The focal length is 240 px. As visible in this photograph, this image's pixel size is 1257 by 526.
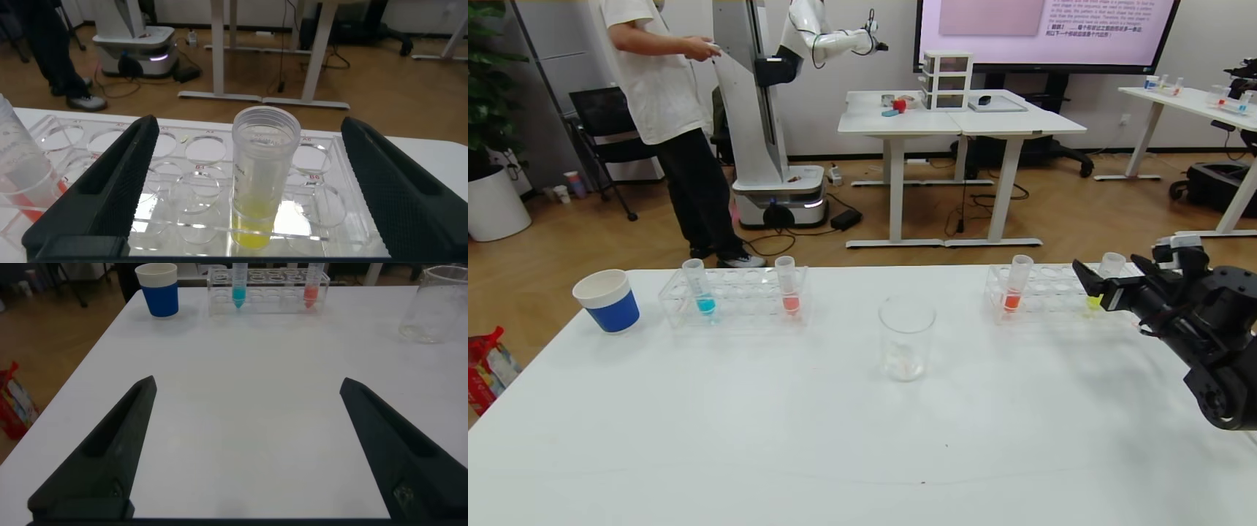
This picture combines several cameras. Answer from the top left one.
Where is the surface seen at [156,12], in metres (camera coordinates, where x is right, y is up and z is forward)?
(-0.951, 1.526, 2.948)

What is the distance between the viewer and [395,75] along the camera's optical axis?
201.7cm

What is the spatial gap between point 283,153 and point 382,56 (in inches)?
109.77

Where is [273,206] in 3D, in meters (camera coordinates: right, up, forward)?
(0.022, -0.039, 0.127)

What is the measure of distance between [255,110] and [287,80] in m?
1.913

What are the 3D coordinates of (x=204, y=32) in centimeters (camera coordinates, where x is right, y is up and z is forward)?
(-33.9, 124.1, 289.1)

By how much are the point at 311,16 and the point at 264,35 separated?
1.807ft

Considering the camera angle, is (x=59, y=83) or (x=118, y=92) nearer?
(x=59, y=83)

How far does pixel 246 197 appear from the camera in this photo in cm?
12.3

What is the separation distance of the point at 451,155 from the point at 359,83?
73.58 inches

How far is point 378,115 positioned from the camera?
1567 mm

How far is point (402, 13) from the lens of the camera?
264.4 centimetres

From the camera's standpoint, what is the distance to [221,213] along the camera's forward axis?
0.159 metres

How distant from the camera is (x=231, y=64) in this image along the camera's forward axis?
2141 mm

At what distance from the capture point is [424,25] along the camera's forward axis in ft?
8.871

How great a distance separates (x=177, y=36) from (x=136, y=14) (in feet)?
3.239

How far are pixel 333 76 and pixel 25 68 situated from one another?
265.3 centimetres

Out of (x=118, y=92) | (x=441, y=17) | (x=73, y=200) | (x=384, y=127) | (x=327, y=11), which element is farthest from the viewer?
(x=441, y=17)

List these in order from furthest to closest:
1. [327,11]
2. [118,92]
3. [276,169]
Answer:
[118,92], [327,11], [276,169]

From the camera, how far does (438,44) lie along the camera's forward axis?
264.5cm

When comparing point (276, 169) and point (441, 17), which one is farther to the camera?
point (441, 17)

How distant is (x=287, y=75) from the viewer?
1981 mm

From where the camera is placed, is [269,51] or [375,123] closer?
[375,123]
